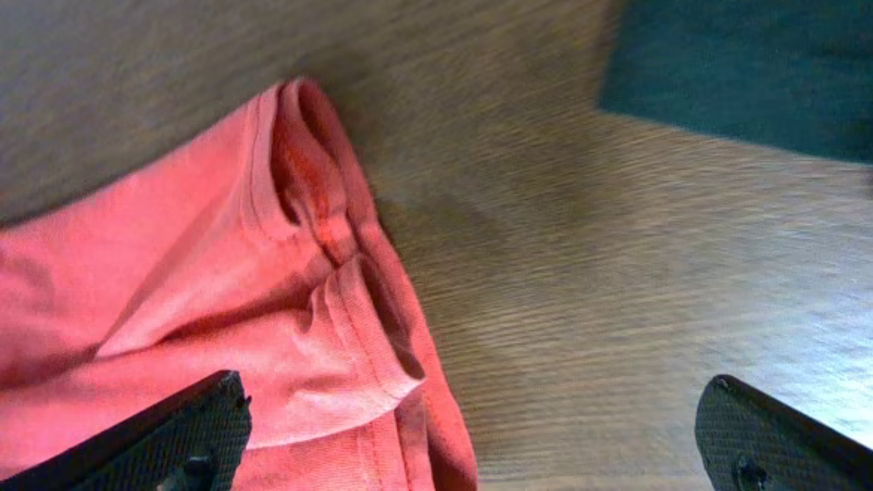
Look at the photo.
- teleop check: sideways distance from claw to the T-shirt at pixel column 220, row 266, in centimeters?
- Maybe 9.2 cm to the left.
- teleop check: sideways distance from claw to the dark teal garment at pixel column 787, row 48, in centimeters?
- Maybe 7.7 cm to the right.
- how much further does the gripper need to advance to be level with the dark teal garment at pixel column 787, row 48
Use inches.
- Around 2.1 in to go.
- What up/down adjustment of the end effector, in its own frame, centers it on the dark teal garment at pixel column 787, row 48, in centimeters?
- Go 6.1 cm up.
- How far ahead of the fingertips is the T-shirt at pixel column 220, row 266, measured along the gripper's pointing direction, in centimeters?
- That'd be 7.9 cm.
